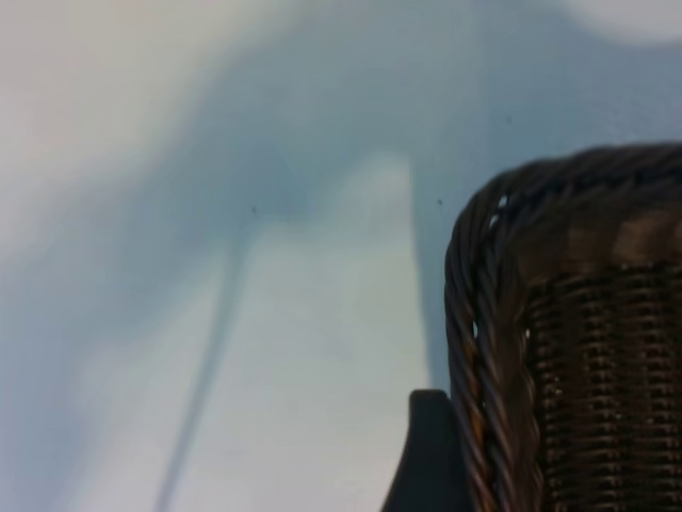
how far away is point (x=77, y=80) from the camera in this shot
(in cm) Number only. 30.0
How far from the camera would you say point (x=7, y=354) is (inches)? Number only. 11.8
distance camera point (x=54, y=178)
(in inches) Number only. 11.8
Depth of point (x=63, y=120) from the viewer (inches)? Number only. 11.9
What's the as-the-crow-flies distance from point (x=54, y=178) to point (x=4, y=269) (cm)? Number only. 5.7
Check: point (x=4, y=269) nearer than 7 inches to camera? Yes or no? no
